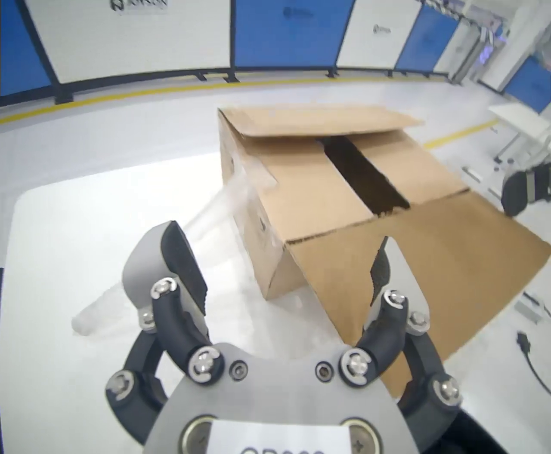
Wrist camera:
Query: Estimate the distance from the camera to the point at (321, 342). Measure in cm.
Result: 28.3
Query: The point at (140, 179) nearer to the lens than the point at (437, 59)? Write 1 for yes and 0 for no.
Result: 1
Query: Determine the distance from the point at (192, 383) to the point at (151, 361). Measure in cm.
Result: 3.6
